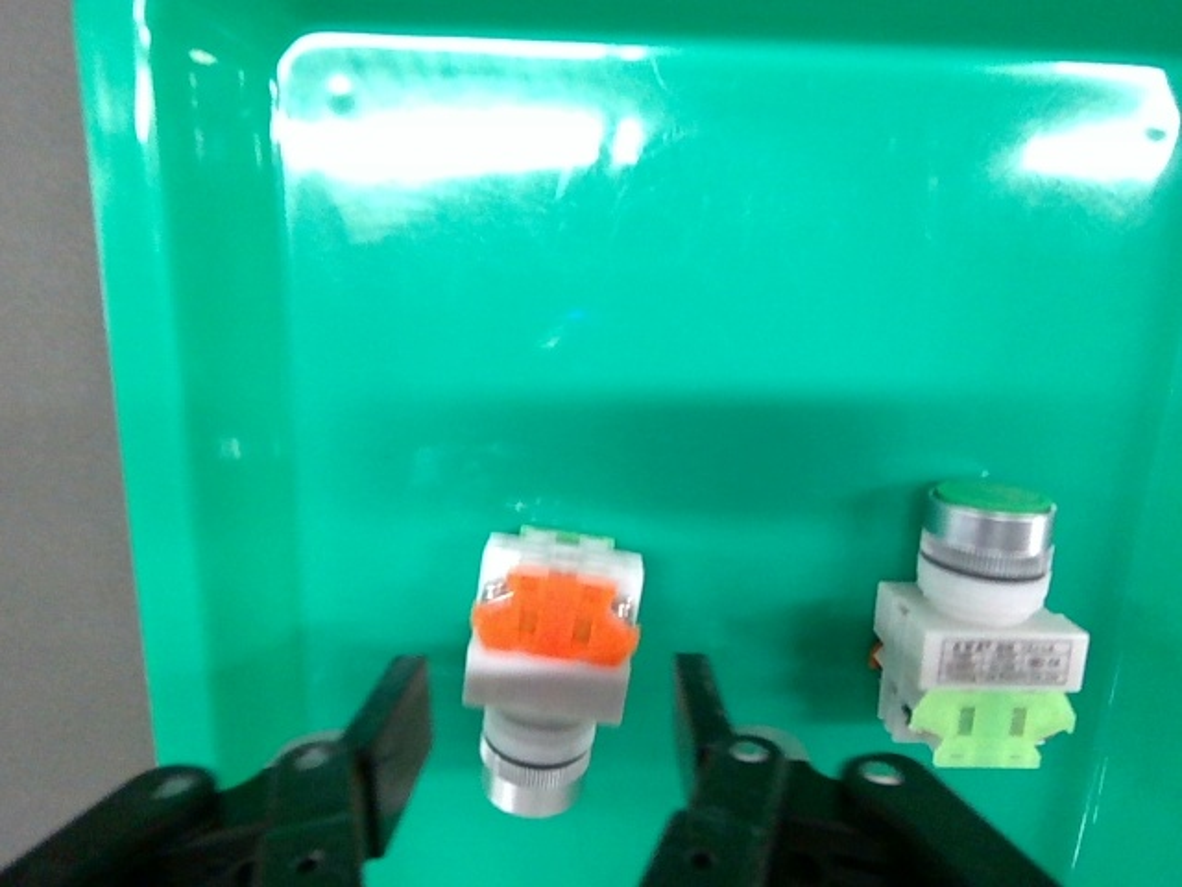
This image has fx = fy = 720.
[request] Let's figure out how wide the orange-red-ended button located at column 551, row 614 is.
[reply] 1.9 cm.
